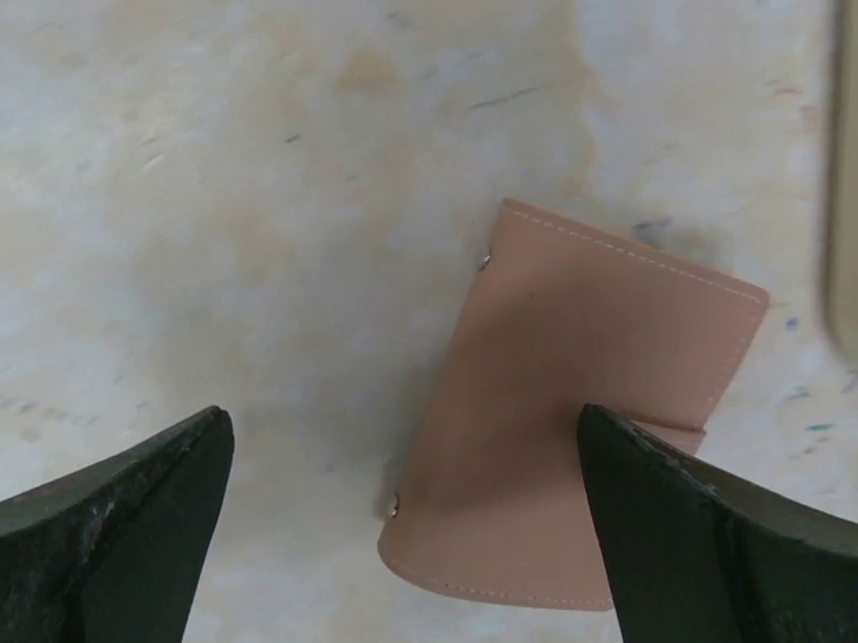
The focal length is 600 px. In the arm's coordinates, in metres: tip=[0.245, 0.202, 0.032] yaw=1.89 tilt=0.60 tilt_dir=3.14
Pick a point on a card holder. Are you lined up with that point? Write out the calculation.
Card holder: at (603, 324)
Spot straight below the gripper: (391, 387)
Gap right in the picture ≈ 0.049 m
Gap up in the picture ≈ 0.024 m
Picture right, in the arm's axes = (cos(yaw), sin(yaw)) = (cos(1.89), sin(1.89)) = (-0.314, 0.949)
Picture up, in the arm's axes = (-sin(yaw), cos(yaw)) = (-0.949, -0.314)
Move = gap right × picture right + gap up × picture up = 0.049 × (-0.314, 0.949) + 0.024 × (-0.949, -0.314) = (-0.038, 0.039) m
Goal = tip + move = (0.245, 0.202) + (-0.038, 0.039) = (0.207, 0.241) m
Distance to move = √((-0.038)² + 0.039²) = 0.054 m
Lined up (within 0.02 m)? 0.054 ≥ 0.02, so no
